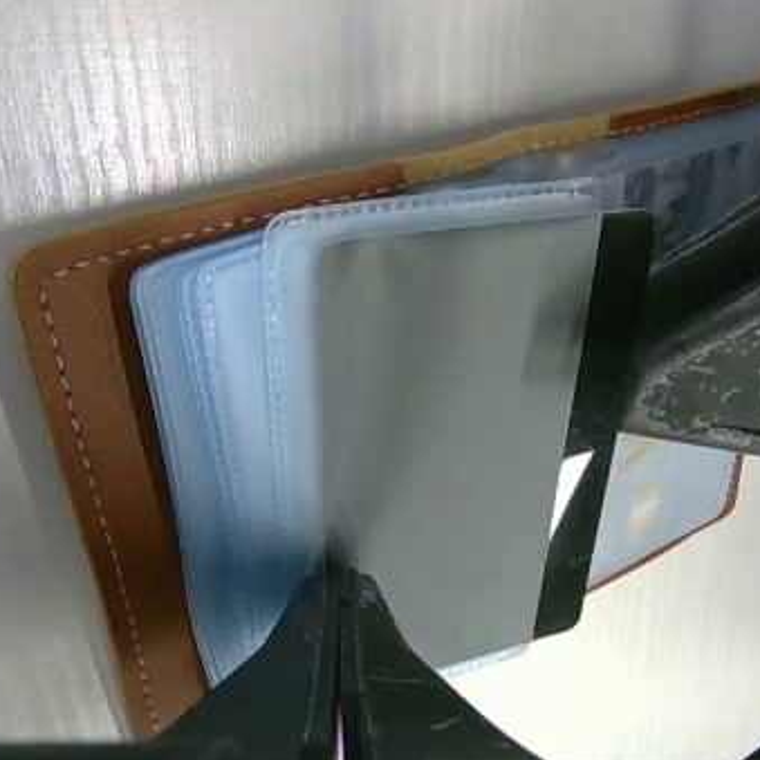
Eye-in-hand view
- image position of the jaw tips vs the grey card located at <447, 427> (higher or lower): Lower.
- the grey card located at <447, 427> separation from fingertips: 1.3 in.
